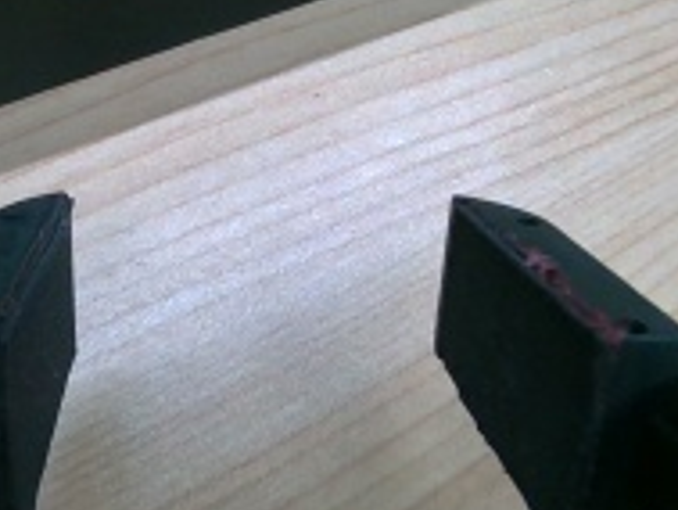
At what distance from the camera does the spot at pixel (95, 472) appear (inches)? Reply in plain English.
About 4.3 inches from the camera.
Need to know if the spot at pixel (550, 167) is further from the camera than the tray wall at (52, 26). (Y/N)
Y.
Depth reading at the spot at pixel (95, 271) (inches)? Reply in plain English.
It's about 4.8 inches away.
Depth reading at the spot at pixel (191, 332) (inches)? Reply in plain English.
It's roughly 4.8 inches from the lens.
What's the camera depth reading for the spot at pixel (102, 231) (inches)? Reply in plain English.
I'd say 5.0 inches.
